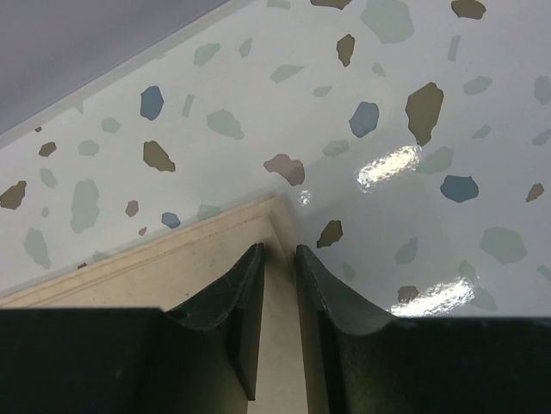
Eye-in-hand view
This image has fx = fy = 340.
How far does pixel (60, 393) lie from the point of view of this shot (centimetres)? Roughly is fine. Around 3 centimetres.
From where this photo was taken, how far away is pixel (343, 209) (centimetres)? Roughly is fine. Maybe 16 centimetres.
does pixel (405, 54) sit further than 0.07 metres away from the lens yes
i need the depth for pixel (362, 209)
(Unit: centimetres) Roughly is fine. Estimated at 15 centimetres.
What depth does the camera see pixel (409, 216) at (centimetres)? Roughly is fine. Roughly 15 centimetres.
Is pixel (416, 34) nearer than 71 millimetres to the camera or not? no
